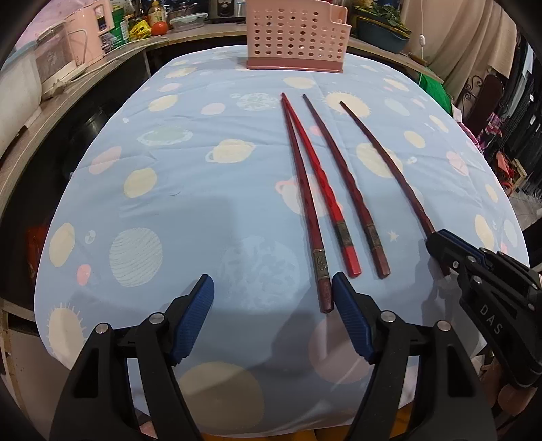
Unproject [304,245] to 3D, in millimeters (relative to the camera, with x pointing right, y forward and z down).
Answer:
(22, 137, 17)

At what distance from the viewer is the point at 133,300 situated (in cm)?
11.0

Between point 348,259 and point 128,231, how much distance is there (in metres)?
0.16

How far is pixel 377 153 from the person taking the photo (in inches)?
7.50

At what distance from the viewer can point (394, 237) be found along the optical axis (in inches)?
5.57

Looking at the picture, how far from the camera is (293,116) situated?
21.1cm

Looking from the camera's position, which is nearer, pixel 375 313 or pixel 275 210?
pixel 375 313

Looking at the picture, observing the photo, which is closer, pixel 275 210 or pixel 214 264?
pixel 214 264

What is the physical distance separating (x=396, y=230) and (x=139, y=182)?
0.22 meters

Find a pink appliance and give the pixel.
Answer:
(84,37)

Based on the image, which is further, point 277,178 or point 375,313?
point 277,178

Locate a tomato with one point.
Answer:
[159, 29]

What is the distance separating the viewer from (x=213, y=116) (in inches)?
8.32

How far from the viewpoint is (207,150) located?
7.10 inches

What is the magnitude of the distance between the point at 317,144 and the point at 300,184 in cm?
5.7

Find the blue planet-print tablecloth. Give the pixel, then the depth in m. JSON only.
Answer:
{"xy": [203, 203], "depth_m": 0.151}

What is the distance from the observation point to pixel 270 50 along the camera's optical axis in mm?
272

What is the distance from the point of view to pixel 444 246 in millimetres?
119

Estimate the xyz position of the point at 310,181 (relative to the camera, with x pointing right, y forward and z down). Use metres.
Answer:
(0.032, 0.165, -0.031)

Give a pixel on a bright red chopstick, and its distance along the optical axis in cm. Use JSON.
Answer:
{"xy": [326, 188], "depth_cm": 15.8}

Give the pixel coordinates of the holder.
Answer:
(294,37)

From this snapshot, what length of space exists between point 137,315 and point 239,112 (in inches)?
8.72
